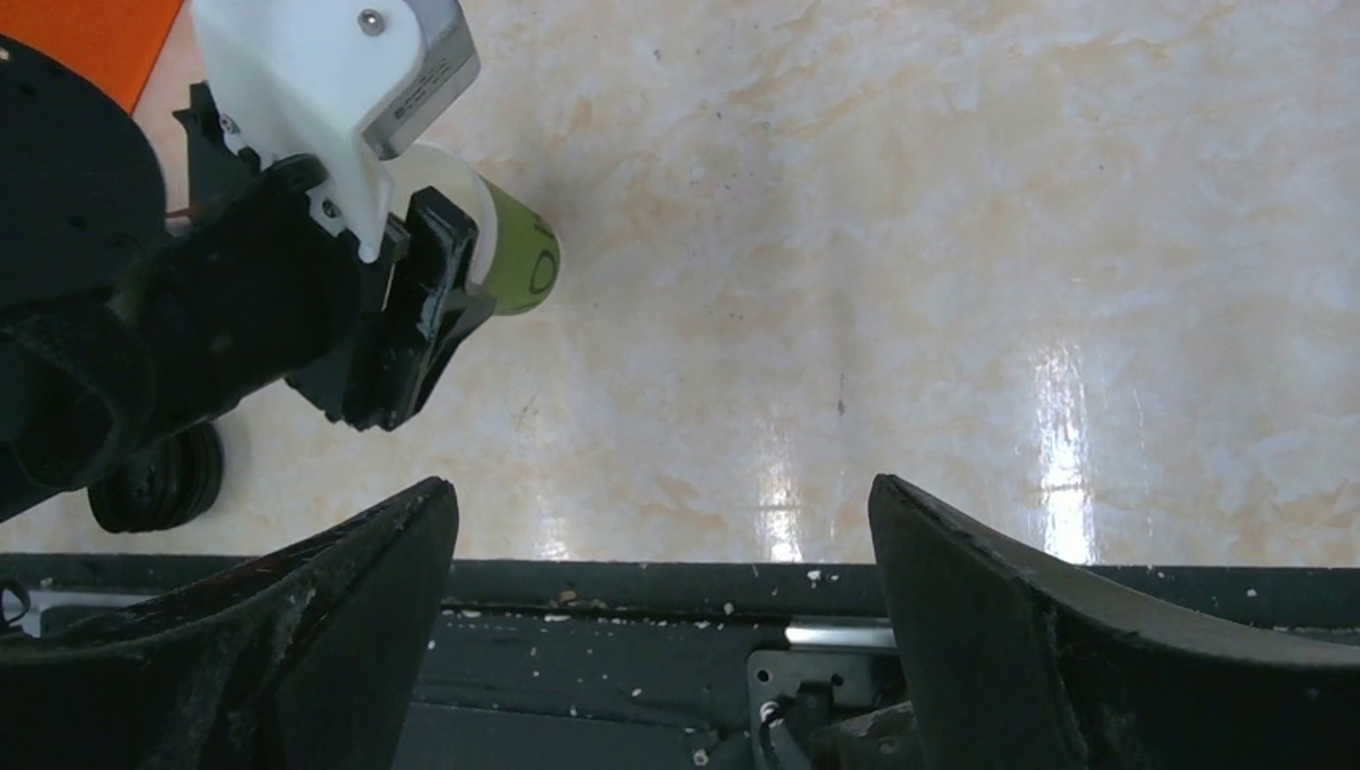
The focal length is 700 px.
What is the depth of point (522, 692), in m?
0.441
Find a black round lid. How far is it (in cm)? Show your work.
Location: (157, 478)
Edge pixels: (101, 526), (224, 453)
Apparent span = sqrt((224 - 101)**2 + (526 - 453)**2) = 143 px
True span ~ 10.0 cm
Depth = focal length * true span / apparent span = 700 * 10.0 / 143 = 49.0 cm
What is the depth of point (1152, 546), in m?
0.333
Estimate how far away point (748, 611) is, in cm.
40.4
